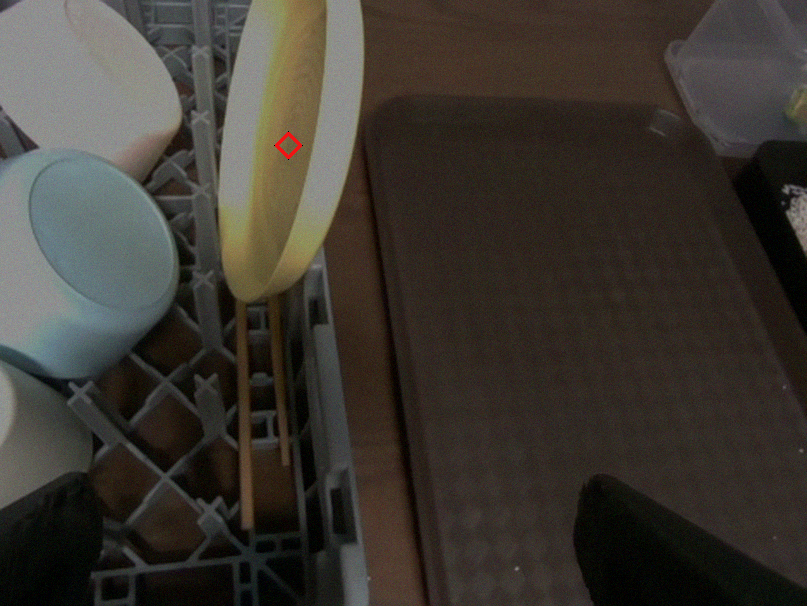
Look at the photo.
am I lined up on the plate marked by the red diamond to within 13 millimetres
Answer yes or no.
No.
